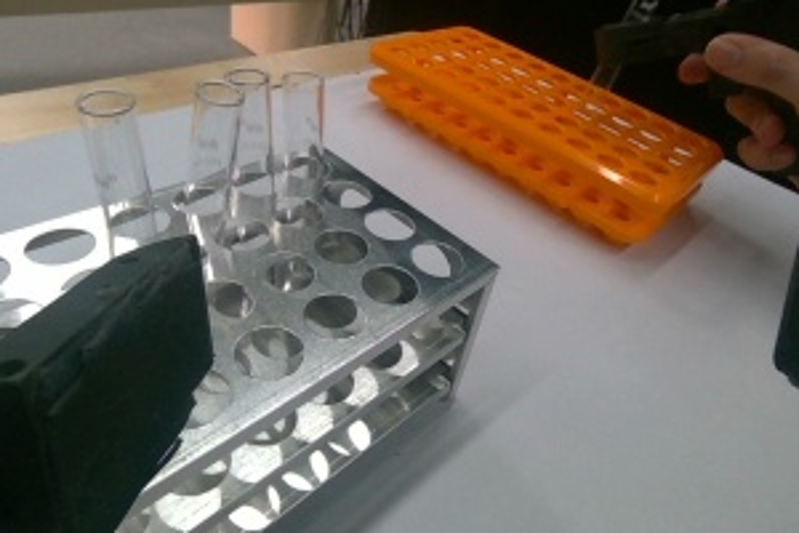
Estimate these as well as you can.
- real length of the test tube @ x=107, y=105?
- My estimate is 45 mm.
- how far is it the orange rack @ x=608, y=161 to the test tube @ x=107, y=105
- About 282 mm apart.
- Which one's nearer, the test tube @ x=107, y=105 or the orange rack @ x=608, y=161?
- the test tube
